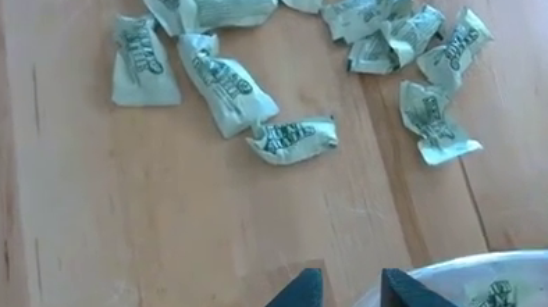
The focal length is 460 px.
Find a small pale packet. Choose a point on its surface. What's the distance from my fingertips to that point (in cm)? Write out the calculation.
Where the fingertips would meet: at (362, 293), depth ≈ 10.9 cm
Small pale packet: at (242, 104), depth ≈ 23.0 cm
Forward = object depth - fingertip depth = 23.0 - 10.9 = 12.1 cm
Right of the fingertips ≈ -4.9 cm
Down from the fingertips ≈ -7.5 cm
Distance = √(forward² + right² + down²) = √(12.1² + (-4.9)² + (-7.5)²) = 15.1 cm
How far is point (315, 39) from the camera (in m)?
0.256
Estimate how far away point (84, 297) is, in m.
0.201
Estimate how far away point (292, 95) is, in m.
0.244
